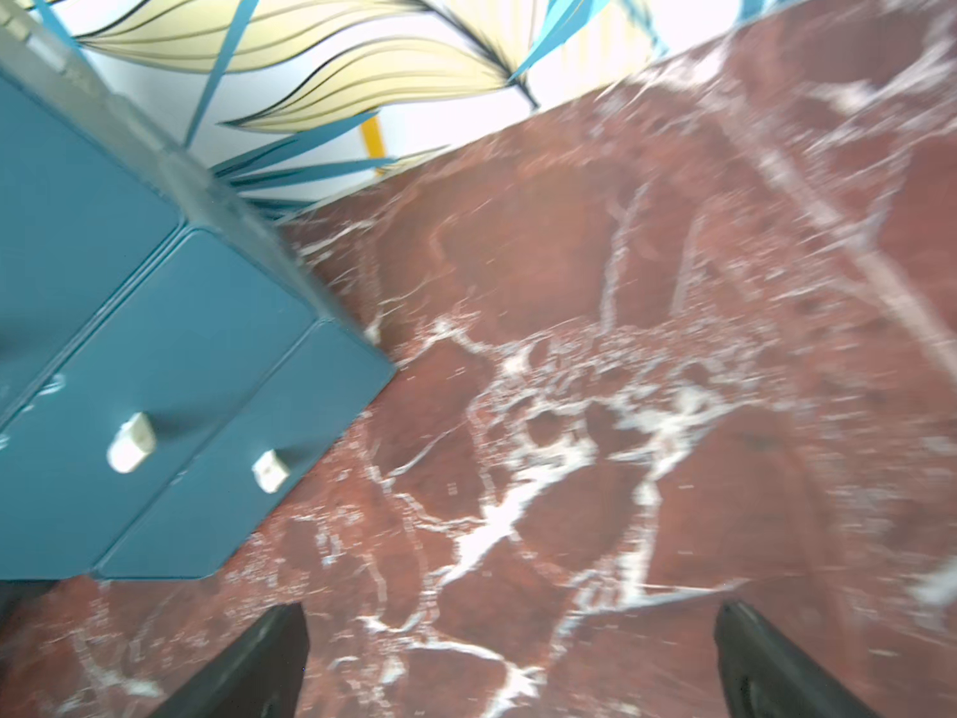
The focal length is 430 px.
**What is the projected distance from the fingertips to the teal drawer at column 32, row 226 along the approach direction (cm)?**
8.5

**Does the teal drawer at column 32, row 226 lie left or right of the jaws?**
left

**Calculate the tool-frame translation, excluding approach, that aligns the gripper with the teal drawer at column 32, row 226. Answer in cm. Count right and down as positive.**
[-15.9, -6.6]

